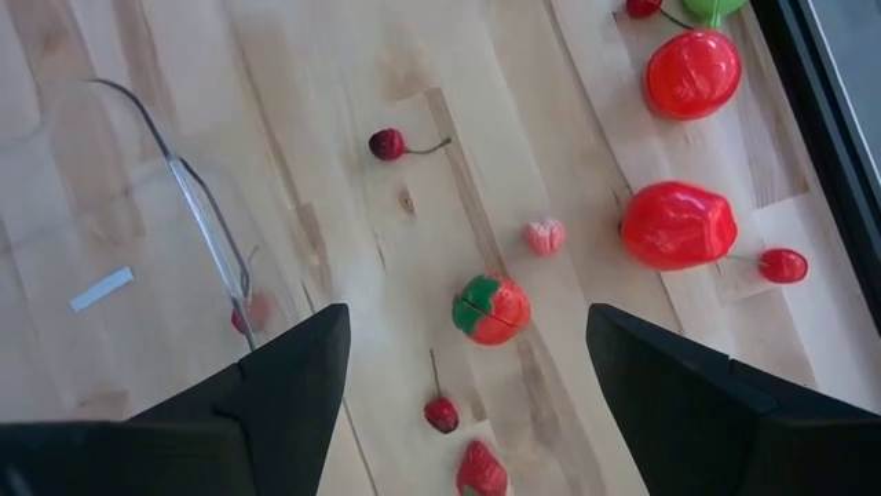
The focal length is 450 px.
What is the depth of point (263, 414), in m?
0.06
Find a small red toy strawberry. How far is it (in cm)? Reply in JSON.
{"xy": [482, 476], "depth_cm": 27.3}
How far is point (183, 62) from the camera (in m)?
0.31
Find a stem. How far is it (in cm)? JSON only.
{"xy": [448, 139], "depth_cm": 30.8}
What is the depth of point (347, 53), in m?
0.31
